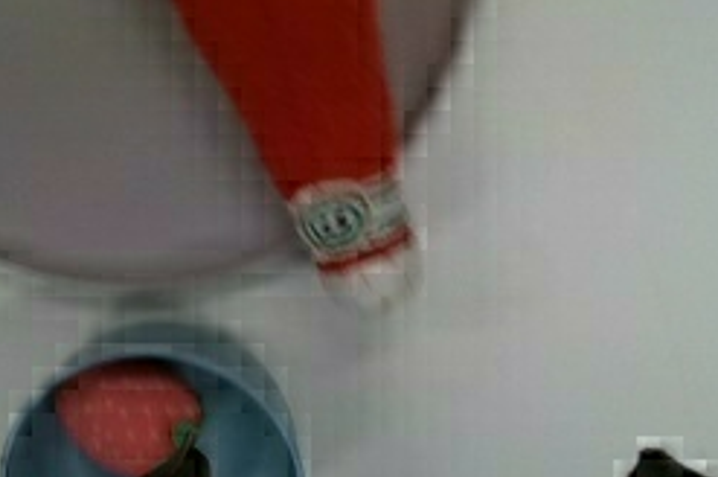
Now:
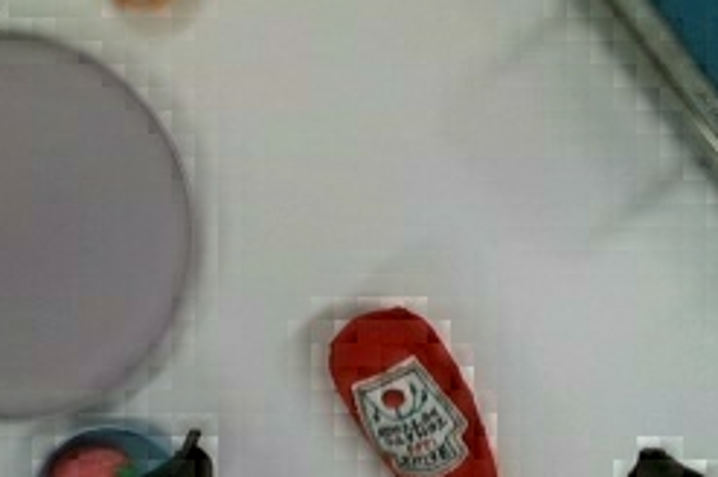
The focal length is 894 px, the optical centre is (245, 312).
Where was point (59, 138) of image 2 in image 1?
out of view
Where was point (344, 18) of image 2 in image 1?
out of view
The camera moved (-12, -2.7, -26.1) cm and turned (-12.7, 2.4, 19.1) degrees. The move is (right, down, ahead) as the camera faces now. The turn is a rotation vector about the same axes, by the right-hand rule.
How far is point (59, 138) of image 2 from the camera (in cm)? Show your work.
In image 1: out of view, so can't triangulate
Depth by eye ≈ 54.6 cm
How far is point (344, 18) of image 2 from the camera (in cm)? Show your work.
In image 1: out of view, so can't triangulate
Depth by eye ≈ 56.7 cm
